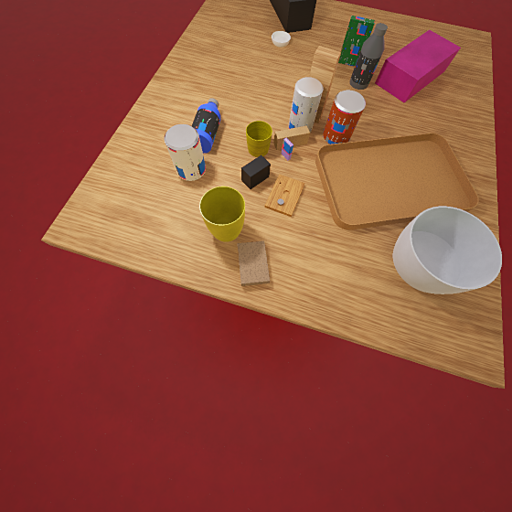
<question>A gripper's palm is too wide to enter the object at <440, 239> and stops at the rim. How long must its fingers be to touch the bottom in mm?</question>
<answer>84</answer>
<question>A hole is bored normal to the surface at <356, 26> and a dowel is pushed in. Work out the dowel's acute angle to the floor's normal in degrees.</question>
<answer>90</answer>
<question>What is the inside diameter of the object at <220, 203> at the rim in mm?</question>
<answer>86</answer>
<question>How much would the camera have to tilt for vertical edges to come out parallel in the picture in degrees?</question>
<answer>69</answer>
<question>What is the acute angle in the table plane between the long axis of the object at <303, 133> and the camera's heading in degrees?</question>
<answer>71</answer>
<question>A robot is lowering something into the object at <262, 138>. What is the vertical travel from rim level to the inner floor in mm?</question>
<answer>59</answer>
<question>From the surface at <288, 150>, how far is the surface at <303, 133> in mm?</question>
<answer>65</answer>
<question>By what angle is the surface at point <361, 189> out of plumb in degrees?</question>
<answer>90</answer>
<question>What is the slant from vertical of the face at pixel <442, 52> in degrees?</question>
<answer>89</answer>
